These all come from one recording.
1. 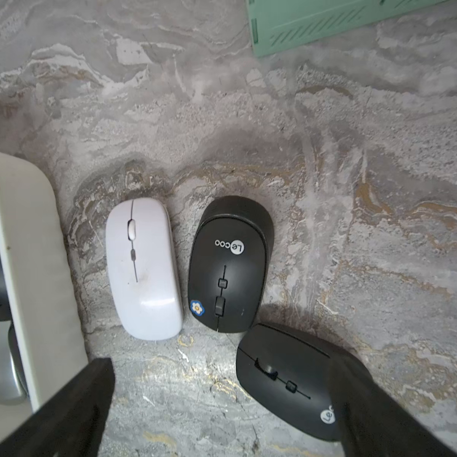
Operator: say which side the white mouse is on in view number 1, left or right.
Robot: left
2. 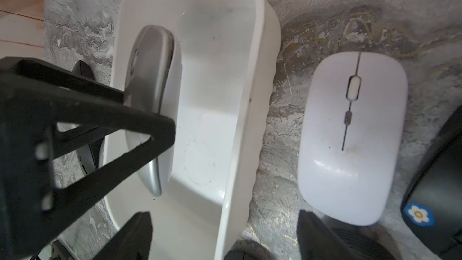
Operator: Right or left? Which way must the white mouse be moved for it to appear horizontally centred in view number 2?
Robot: left
